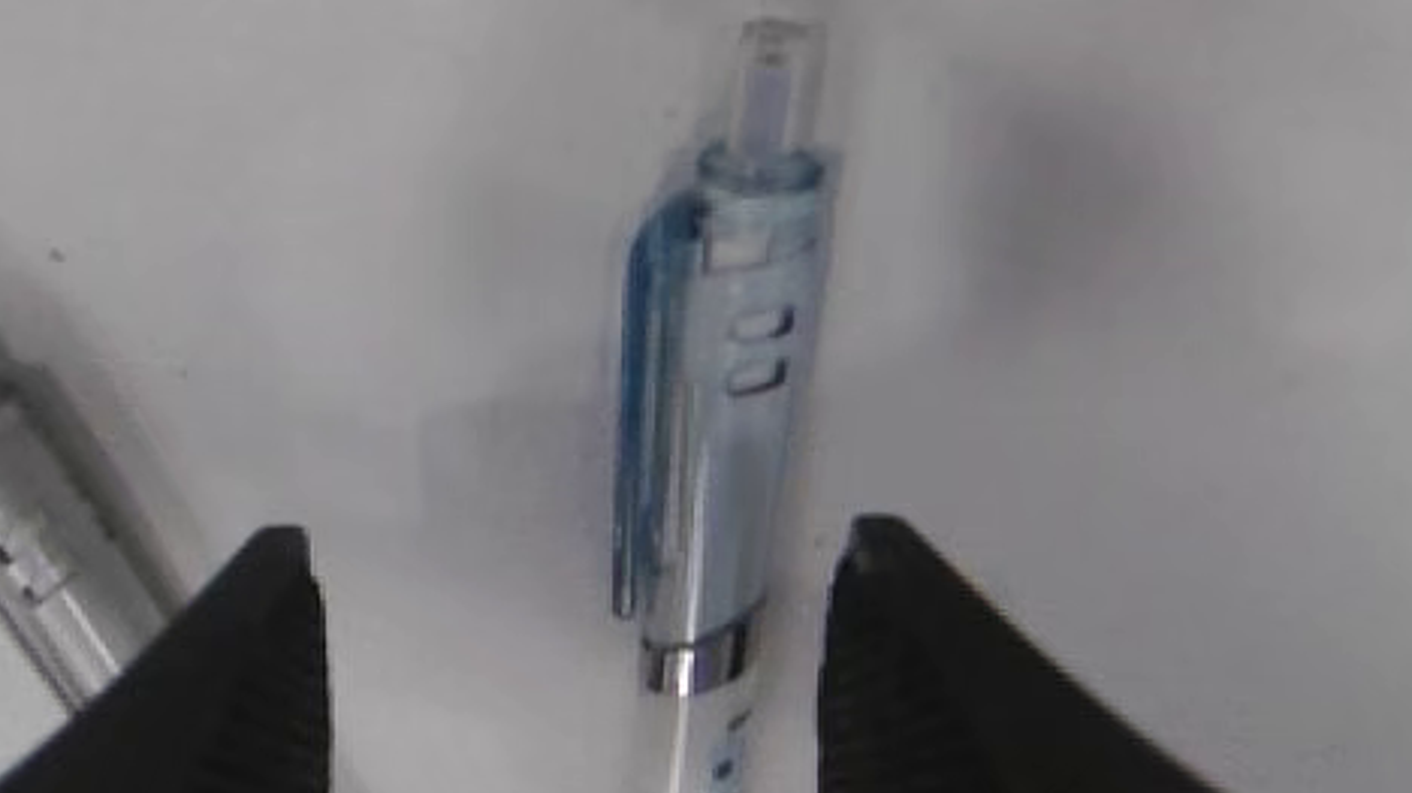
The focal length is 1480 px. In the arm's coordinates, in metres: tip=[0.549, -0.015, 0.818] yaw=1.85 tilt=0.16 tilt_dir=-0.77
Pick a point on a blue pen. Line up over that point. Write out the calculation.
Blue pen: pixel (698, 583)
Where the gripper would land: (592, 420)
Error right in the image ≈ 0.011 m
Error up in the image ≈ -0.012 m
Image right, in the arm's axes = (cos(yaw), sin(yaw)) = (cos(1.85), sin(1.85)) = (-0.276, 0.961)
Image up, in the arm's axes = (-sin(yaw), cos(yaw)) = (-0.961, -0.276)
Move = error right × image right + error up × image up = 0.011 × (-0.276, 0.961) + (-0.012) × (-0.961, -0.276) = (0.008, 0.014) m
Goal = tip + move = (0.549, -0.015) + (0.008, 0.014) = (0.557, -0.001) m
Distance to move = √(0.008² + 0.014²) = 0.016 m
Lined up before moving (within 0.02 m)? 0.016 < 0.02, so yes
